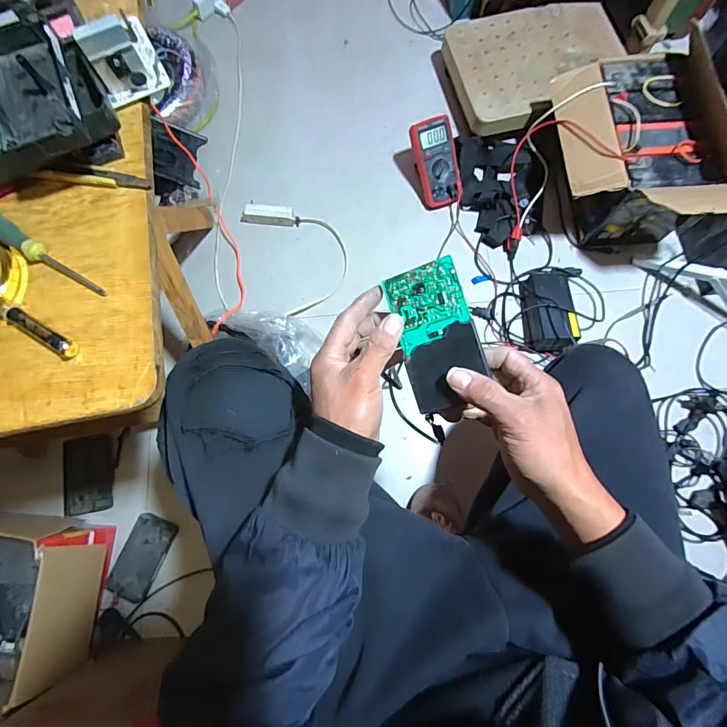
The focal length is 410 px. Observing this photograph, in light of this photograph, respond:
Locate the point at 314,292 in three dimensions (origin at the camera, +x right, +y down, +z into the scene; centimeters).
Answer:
(-11.5, -16.5, 93.9)

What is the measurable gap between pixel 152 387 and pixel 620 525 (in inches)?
15.23

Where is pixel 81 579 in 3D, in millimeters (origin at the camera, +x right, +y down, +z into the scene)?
(-481, 369, 692)

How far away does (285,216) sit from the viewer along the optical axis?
3.136ft

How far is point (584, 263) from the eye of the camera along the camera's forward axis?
93.7 cm

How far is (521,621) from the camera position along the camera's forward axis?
1.156 feet

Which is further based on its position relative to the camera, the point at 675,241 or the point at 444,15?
the point at 444,15

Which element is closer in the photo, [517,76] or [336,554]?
[336,554]

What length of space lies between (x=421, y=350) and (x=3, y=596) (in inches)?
32.74

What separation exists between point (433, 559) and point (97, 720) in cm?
56.5

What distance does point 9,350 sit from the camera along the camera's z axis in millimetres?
356

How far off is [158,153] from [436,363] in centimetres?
91.2

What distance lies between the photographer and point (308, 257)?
38.18 inches

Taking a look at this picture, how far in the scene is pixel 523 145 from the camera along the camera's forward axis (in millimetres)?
956

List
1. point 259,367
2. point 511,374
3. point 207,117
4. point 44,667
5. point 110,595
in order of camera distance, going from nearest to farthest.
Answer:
1. point 511,374
2. point 259,367
3. point 44,667
4. point 110,595
5. point 207,117

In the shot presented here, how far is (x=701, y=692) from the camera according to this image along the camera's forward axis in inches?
10.13

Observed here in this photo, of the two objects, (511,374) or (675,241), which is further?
(675,241)

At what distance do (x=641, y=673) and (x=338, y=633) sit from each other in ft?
0.705

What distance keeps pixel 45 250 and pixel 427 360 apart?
0.366m

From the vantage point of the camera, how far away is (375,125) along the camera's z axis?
3.489 feet

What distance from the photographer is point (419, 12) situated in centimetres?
111.1

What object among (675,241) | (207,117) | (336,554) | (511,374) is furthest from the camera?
(207,117)

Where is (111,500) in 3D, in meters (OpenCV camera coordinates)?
(-0.521, 0.284, 0.837)
